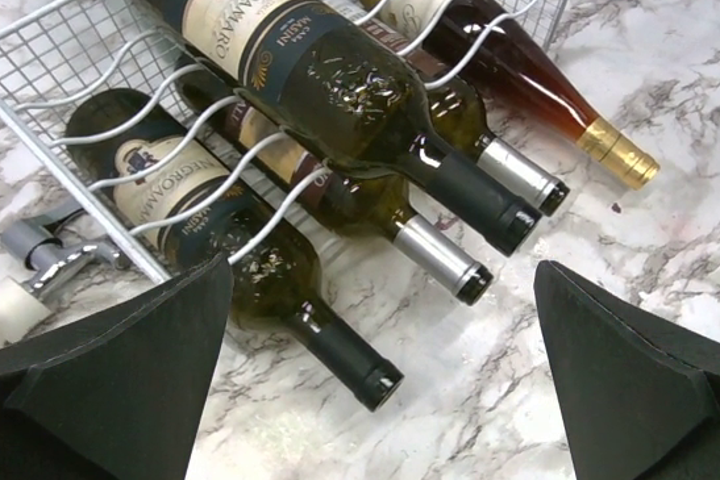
<question>If the wrist rolled 180 degrees so the camera is upside down, would the gold cap near <602, 141> show up to the left or right of the green wine bottle near <353, 103>?
A: left
B: right</question>
<answer>A</answer>
<question>If a photographer sorted just the green wine bottle near <353, 103> and the gold cap near <602, 141> into near and far layers, would the green wine bottle near <353, 103> go in the foreground or the background?
A: the background
B: the foreground</question>
<answer>B</answer>
<question>Under the rule 'ignore the green wine bottle near <353, 103> unless it is the nearer of it and the gold cap near <602, 141> to the lens', is the green wine bottle near <353, 103> ignored?
A: no
B: yes</question>
<answer>A</answer>
<question>After trading the spots of the gold cap near <602, 141> and the green wine bottle near <353, 103>, which way would the green wine bottle near <353, 103> have moved in the picture, right or left?
A: right
B: left</question>
<answer>A</answer>
